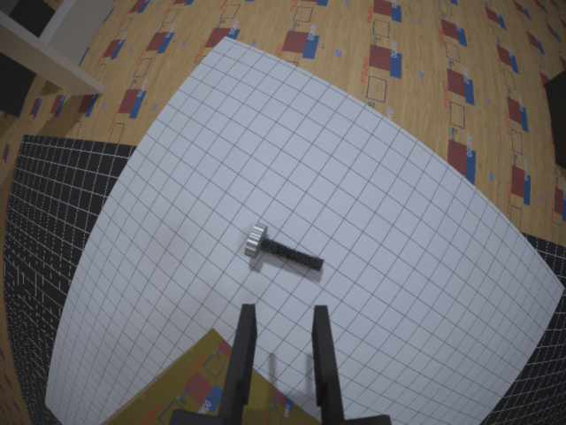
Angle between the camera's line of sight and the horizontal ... 83 deg
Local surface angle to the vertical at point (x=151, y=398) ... 0 deg
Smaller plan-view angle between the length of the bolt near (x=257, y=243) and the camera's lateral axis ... 21 deg
